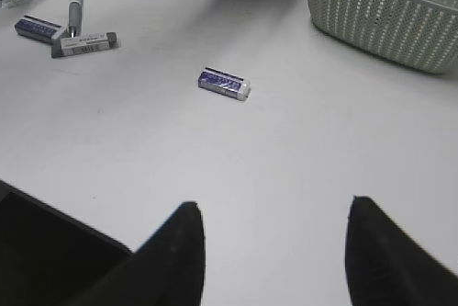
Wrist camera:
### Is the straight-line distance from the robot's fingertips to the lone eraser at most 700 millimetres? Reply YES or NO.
YES

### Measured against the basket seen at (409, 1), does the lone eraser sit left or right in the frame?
Left

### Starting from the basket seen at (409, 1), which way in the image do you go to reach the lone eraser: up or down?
Down

